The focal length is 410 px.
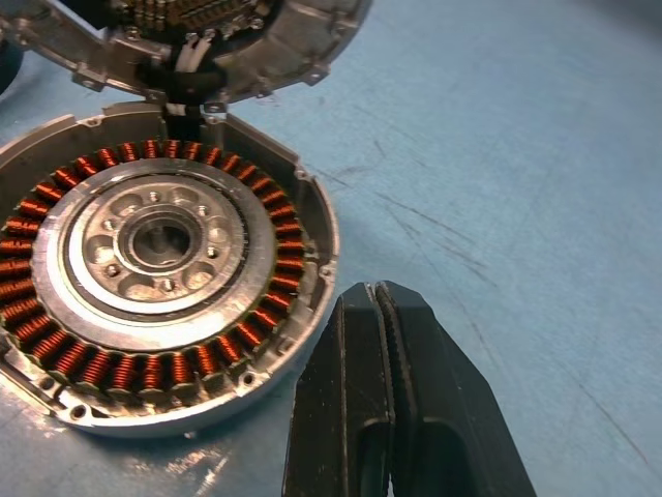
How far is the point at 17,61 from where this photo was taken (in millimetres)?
154

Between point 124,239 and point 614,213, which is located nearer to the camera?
point 124,239

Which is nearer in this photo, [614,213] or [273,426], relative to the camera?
[273,426]

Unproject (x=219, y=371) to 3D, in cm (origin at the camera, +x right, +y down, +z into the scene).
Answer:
(-2.6, 2.9, 9.9)

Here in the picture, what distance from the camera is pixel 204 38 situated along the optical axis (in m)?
0.108

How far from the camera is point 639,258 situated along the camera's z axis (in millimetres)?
197

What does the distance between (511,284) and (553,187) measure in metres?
0.073

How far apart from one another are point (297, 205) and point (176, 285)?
0.045m

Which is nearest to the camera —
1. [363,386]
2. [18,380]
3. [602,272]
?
[363,386]

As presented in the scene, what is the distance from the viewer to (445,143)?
0.675 ft

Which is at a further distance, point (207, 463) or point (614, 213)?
point (614, 213)

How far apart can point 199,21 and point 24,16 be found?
40mm

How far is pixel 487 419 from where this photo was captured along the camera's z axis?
61 millimetres

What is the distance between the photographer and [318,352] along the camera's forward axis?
7.6 cm

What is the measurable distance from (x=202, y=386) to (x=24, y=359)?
43mm

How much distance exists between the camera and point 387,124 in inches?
7.97

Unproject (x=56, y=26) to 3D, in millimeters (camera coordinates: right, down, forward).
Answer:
(-68, -56, 101)

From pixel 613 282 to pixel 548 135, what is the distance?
0.094 meters

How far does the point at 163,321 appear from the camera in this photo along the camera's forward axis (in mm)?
101

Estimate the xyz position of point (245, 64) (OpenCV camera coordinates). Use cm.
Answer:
(-2.3, -5.2, 11.4)

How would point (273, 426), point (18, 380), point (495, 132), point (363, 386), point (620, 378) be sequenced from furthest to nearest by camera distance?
point (495, 132) > point (620, 378) > point (273, 426) > point (18, 380) > point (363, 386)

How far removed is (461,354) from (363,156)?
0.131m

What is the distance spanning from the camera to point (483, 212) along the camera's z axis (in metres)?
0.187
